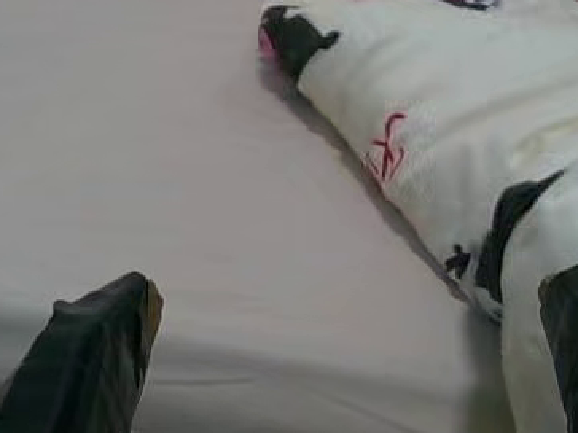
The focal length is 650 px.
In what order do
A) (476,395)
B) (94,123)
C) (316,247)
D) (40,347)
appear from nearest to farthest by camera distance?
1. (40,347)
2. (476,395)
3. (316,247)
4. (94,123)

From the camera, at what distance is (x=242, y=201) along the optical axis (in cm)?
45.2

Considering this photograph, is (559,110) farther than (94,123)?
No

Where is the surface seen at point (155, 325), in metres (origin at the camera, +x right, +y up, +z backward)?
(-0.024, -0.019, -0.113)

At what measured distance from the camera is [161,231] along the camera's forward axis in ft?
1.37

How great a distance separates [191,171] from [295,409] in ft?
0.67

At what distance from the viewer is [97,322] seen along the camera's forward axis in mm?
82

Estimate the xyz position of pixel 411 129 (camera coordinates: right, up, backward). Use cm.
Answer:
(7.9, 5.6, -41.7)

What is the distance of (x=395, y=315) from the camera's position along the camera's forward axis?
0.37 m

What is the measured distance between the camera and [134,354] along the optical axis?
95mm

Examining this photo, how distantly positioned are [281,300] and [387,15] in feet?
0.78

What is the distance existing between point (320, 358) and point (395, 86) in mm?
196

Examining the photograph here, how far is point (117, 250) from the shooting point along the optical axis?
399 mm

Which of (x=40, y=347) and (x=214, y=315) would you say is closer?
(x=40, y=347)

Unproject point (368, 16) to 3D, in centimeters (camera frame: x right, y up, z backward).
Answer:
(6.1, 15.2, -49.0)

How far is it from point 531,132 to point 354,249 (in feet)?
0.42

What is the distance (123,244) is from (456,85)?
0.772 ft

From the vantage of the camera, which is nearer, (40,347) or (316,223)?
(40,347)

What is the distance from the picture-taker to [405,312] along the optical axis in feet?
1.23

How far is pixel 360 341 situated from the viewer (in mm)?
358

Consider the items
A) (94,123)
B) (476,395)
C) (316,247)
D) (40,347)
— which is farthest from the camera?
(94,123)

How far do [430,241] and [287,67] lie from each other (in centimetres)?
22.8

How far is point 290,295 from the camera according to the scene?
0.38 metres
